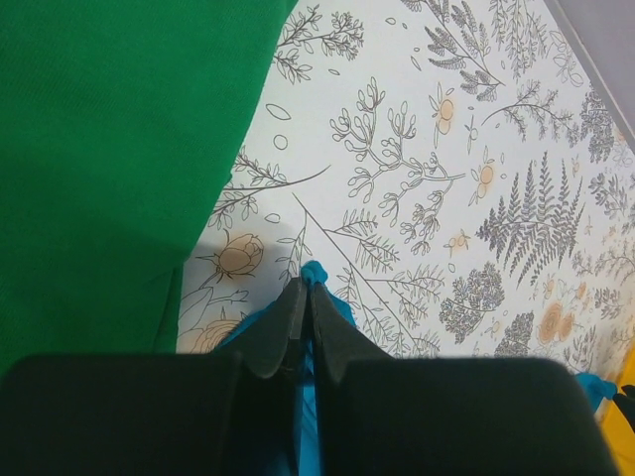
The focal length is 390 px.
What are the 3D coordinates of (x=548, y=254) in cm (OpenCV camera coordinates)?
(19.3, 1.0, 31.3)

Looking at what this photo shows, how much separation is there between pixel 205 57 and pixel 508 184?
0.715 ft

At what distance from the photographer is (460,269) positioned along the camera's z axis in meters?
0.25

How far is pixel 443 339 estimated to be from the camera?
9.97 inches

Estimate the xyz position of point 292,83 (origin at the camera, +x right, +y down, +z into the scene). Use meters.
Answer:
(-0.007, -0.061, 0.151)

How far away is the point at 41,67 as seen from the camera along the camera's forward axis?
89 mm

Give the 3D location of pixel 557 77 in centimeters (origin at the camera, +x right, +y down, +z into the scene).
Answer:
(16.7, -11.0, 25.9)

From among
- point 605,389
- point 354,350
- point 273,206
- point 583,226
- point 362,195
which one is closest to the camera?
point 354,350

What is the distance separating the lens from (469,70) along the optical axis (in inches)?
8.16

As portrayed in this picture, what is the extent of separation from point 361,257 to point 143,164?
11.6cm

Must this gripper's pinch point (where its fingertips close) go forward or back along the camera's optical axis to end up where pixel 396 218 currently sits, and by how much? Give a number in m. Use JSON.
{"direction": "forward", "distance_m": 0.052}

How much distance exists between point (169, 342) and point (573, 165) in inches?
12.65

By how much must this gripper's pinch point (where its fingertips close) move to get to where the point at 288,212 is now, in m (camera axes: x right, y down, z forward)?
(-0.008, -0.030, 0.014)

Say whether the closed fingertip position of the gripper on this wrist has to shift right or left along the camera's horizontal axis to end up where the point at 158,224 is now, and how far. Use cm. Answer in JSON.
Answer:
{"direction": "left", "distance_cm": 4.3}

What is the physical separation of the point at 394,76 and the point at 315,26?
4.7 cm

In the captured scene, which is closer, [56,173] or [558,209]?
[56,173]

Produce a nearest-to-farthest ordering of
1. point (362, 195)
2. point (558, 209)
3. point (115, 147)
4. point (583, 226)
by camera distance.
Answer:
1. point (115, 147)
2. point (362, 195)
3. point (558, 209)
4. point (583, 226)

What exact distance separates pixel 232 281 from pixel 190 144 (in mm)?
61

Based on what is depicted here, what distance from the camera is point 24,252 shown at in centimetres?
9.6

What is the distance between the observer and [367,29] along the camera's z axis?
0.16 m

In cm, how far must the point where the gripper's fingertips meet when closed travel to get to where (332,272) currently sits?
3.8

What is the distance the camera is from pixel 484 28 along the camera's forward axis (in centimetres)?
20.6

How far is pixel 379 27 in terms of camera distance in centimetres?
16.7

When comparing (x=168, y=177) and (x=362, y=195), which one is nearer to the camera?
(x=168, y=177)

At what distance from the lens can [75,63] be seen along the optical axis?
9.3 cm

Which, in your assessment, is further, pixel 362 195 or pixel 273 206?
pixel 362 195

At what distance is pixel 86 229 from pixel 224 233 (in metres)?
0.05
